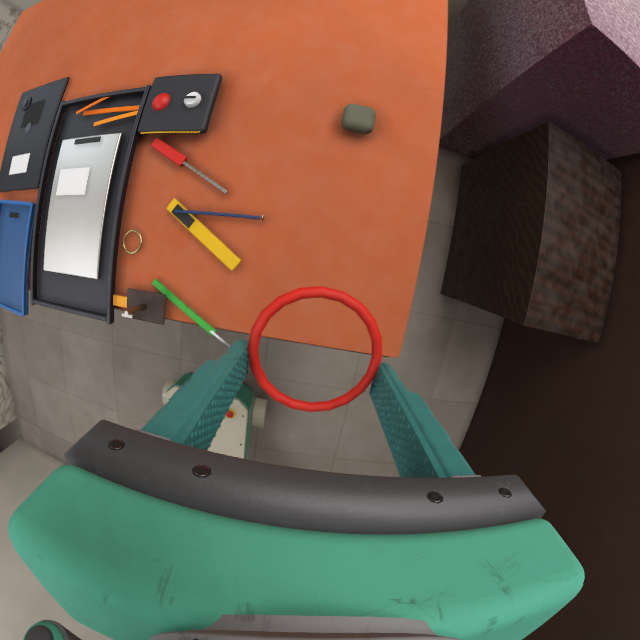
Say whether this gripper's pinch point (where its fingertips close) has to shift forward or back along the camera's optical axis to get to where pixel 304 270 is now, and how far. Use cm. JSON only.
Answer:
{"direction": "forward", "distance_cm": 32.7}

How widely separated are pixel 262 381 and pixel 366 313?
79 mm

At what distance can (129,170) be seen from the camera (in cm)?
47.0

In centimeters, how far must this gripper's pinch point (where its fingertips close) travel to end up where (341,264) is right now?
35.4

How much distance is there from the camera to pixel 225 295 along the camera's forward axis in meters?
0.539

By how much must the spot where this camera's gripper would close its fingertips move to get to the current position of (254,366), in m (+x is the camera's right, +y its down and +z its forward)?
(-0.036, -0.003, -0.015)

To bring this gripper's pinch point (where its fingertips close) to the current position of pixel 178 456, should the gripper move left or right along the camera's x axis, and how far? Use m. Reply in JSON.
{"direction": "left", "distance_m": 0.029}

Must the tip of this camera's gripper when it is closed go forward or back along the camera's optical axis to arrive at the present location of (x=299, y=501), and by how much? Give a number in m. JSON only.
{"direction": "back", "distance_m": 0.145}

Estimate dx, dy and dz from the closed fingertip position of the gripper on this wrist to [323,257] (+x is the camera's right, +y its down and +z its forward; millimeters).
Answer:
(12, -142, 323)

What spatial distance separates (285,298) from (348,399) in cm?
8.0

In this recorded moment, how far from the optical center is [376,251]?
52.8 centimetres

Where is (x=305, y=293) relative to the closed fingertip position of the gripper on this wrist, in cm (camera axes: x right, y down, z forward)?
(-0.3, -4.8, -2.7)

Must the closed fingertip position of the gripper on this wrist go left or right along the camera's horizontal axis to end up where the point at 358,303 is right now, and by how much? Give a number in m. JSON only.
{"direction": "right", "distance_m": 0.029}

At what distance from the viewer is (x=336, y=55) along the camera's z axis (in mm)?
440

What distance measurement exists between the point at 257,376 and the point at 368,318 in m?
0.079

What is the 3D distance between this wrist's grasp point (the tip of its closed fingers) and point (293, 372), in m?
1.156

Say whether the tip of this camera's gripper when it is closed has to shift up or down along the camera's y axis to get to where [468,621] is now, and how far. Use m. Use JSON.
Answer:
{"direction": "down", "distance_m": 0.021}

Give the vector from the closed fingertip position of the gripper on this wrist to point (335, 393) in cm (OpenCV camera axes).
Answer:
(7.6, 30.1, 116.0)

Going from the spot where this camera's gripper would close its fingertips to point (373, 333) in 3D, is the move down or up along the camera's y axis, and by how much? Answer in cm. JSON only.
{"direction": "up", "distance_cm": 2.4}

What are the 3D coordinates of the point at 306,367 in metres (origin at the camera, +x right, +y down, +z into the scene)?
(-0.059, 0.208, 1.335)
